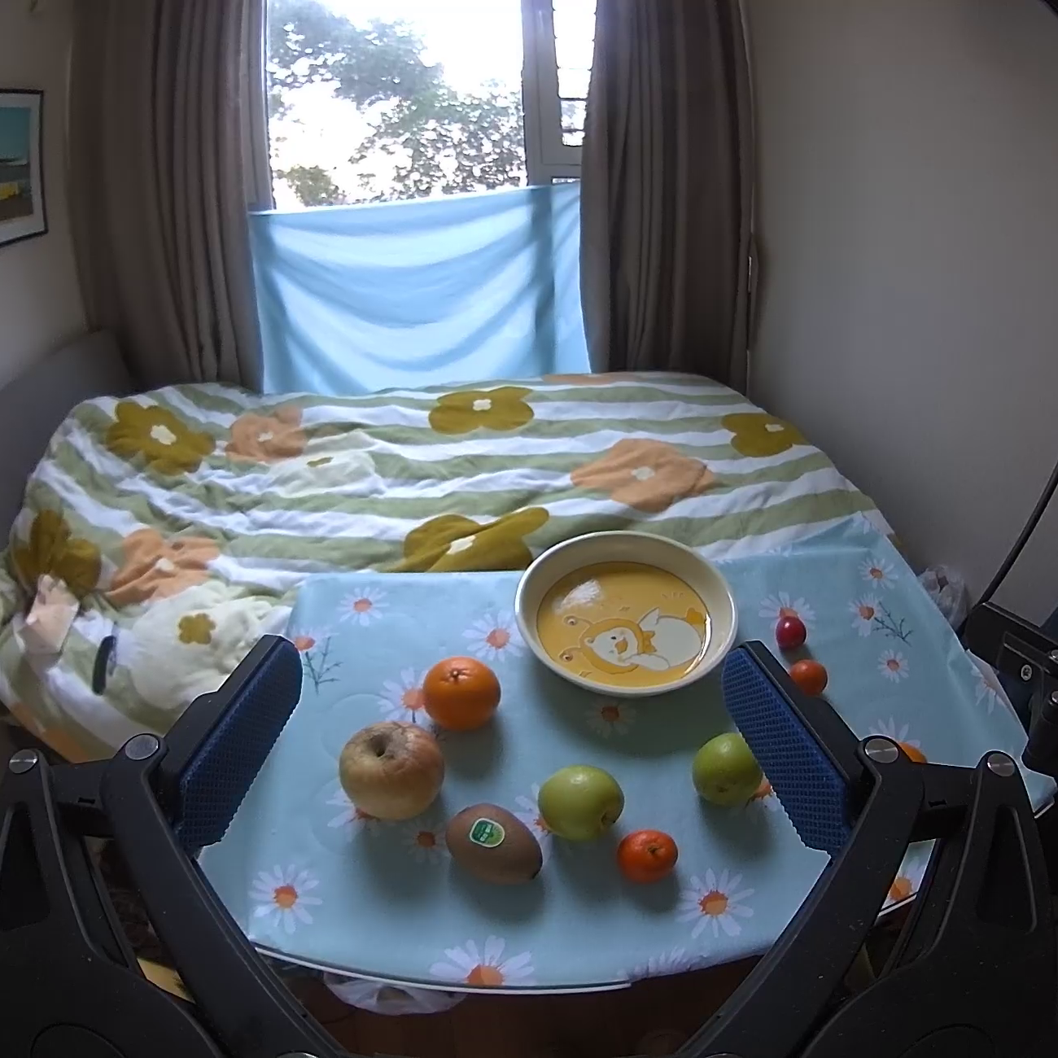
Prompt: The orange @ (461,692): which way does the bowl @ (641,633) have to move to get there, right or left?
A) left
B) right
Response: A)

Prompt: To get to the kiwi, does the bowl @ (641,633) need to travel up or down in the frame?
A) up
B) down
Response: B)

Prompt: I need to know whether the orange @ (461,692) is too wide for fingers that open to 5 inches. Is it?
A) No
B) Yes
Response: A)

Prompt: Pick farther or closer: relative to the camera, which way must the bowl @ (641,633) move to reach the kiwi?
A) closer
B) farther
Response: A)

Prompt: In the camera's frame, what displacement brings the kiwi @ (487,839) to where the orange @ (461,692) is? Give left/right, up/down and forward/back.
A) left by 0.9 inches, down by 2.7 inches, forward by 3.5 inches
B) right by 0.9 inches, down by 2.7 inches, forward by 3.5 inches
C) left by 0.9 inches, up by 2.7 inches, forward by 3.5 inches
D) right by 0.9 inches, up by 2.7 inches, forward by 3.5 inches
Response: C)

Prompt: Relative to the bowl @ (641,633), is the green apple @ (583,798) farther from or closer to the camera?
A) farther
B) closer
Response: B)

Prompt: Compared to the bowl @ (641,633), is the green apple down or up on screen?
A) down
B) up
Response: A)

